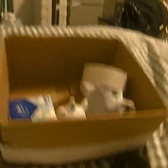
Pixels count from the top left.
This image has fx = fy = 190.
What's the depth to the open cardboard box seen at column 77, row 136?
Approx. 20.4 cm

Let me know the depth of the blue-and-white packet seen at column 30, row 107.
Approx. 29.2 cm

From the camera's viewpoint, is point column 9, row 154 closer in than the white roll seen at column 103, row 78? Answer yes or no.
Yes

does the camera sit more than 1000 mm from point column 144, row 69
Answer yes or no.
No

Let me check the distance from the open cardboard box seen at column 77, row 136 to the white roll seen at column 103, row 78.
Approx. 11.9 cm

